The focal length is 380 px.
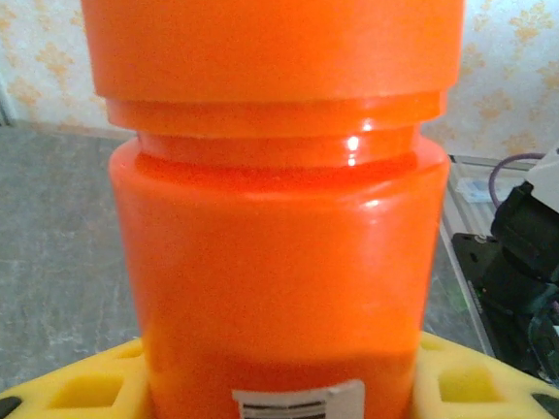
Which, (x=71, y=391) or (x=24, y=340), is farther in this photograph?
(x=24, y=340)

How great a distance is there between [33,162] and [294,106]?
2.040ft

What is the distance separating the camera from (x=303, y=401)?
0.183ft

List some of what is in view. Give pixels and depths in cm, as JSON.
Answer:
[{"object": "orange bottle", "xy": [279, 267], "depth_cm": 4.8}]

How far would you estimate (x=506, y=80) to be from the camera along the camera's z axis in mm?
582

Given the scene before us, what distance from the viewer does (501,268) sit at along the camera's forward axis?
1.259 ft

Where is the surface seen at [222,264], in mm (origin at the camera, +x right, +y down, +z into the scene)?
(-7, 7, 49)

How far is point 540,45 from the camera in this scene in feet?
1.80

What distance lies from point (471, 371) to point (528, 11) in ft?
2.06

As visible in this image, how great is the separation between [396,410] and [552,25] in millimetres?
661

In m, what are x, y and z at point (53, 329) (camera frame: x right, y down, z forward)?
(-0.209, 0.111, 0.350)

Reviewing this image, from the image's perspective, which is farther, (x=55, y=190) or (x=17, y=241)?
(x=55, y=190)

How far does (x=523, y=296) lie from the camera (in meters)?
0.37

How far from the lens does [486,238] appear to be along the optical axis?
0.49 meters

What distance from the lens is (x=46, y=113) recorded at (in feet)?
2.21

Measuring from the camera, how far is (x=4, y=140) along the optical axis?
58.9 cm

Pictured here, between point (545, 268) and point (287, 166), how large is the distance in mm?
358

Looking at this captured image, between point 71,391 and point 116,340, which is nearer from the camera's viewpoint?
point 71,391
